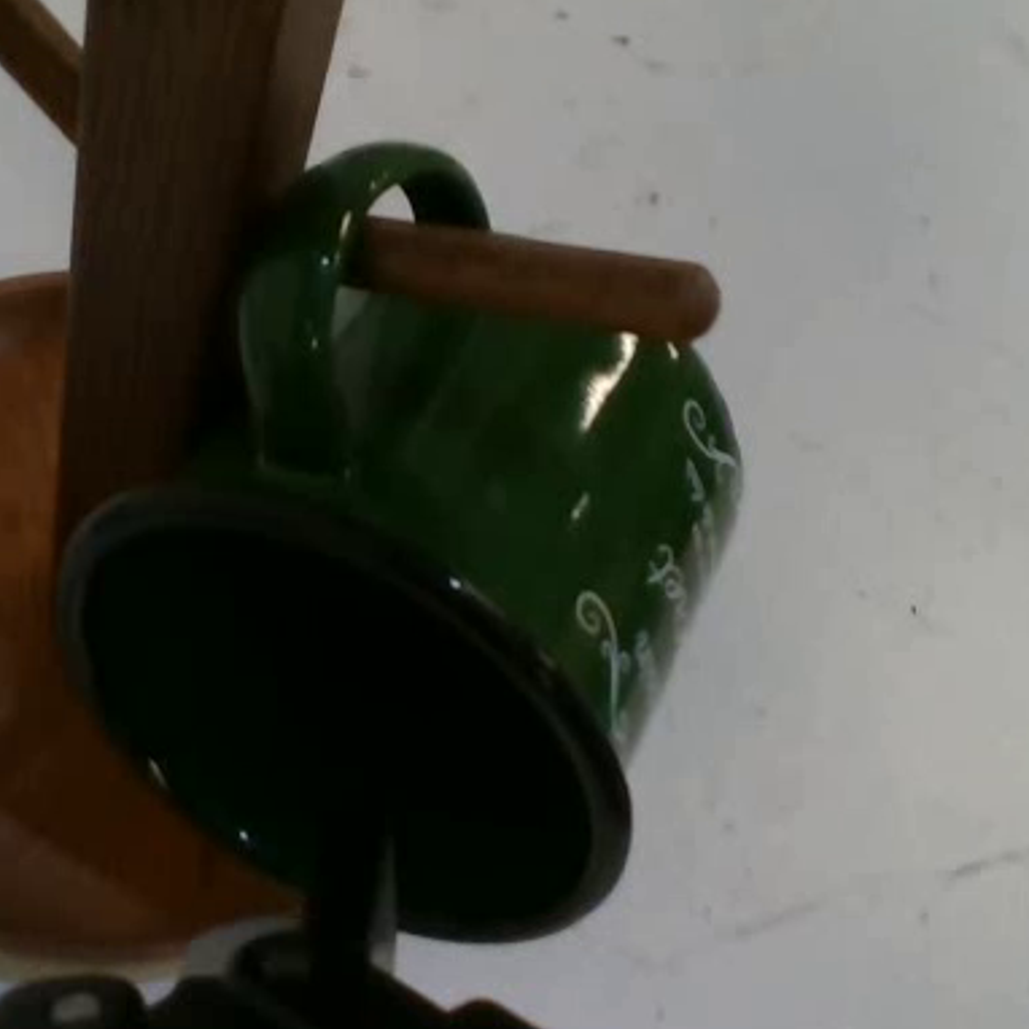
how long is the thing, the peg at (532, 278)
Roughly 4.6 cm.
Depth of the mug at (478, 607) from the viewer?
Roughly 20.3 cm.
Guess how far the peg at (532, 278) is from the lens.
Roughly 19.3 cm.
